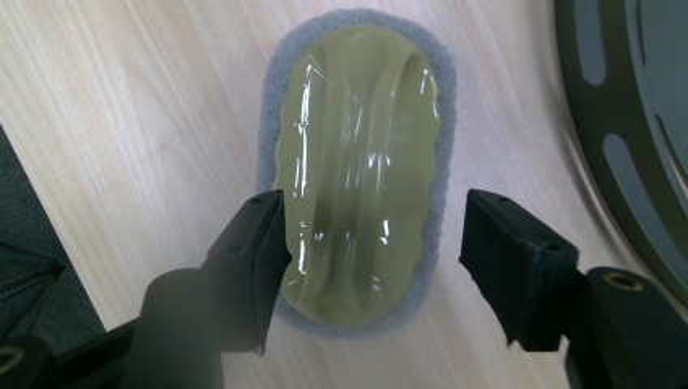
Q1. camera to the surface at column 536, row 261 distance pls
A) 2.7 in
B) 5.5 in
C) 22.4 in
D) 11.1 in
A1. A

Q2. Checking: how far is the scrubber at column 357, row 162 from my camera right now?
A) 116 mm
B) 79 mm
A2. A

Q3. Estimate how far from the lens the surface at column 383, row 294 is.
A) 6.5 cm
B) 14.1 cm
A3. B

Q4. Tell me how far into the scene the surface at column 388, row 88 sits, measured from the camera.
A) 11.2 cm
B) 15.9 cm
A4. A

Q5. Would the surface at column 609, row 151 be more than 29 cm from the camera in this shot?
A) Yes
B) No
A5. B

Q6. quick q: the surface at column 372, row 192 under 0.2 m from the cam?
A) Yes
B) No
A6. A

